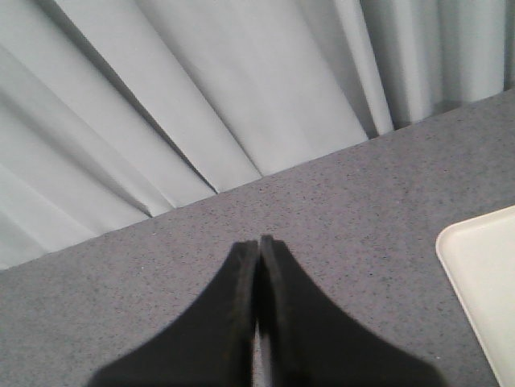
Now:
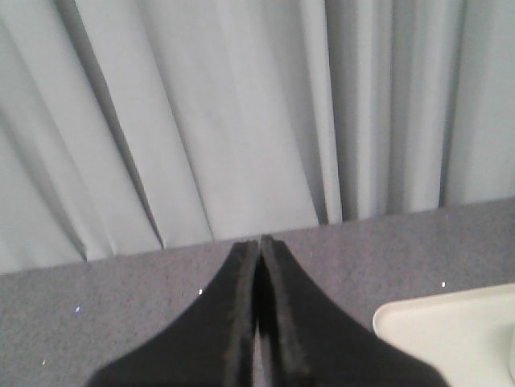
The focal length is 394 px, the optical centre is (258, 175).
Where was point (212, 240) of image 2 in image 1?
[262, 177]
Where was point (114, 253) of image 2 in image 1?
[174, 207]
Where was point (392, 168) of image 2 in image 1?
[443, 57]
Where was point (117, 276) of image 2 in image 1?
[182, 230]
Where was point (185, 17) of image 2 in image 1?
out of view
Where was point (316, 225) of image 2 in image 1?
[365, 140]
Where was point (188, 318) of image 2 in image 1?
on the gripper
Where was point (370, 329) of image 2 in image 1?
[435, 253]
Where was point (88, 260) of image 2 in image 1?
[154, 217]
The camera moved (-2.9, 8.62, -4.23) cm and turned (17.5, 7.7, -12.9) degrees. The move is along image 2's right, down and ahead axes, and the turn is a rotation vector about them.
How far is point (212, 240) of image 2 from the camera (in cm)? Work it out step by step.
Same point in image 1: (262, 177)
Lens distortion: small
Without the rotation = (262, 177) rotated by (-17.5, -7.7, 12.9) degrees = (193, 296)
Parallax in y = 296 - 240 = 56 px
Pixels from centre = 296 - 175 = 121 px
Depth = (focal length * move down - pixels from centre * move ahead) / parallax = (394 * 8.62 - 121 * (-4.23)) / 56 = (3396.28 - (-511.83)) / 56 = 3908.11 / 56 = 69.8 cm
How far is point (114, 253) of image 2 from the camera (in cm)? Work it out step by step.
Same point in image 1: (174, 207)
Lens distortion: small
Without the rotation = (174, 207) rotated by (-17.5, -7.7, 12.9) degrees = (88, 309)
Parallax in y = 309 - 253 = 56 px
Pixels from centre = 309 - 175 = 134 px
Depth = (focal length * move down - pixels from centre * move ahead) / parallax = (394 * 8.62 - 134 * (-4.23)) / 56 = (3396.28 - (-566.82)) / 56 = 3963.1 / 56 = 70.8 cm
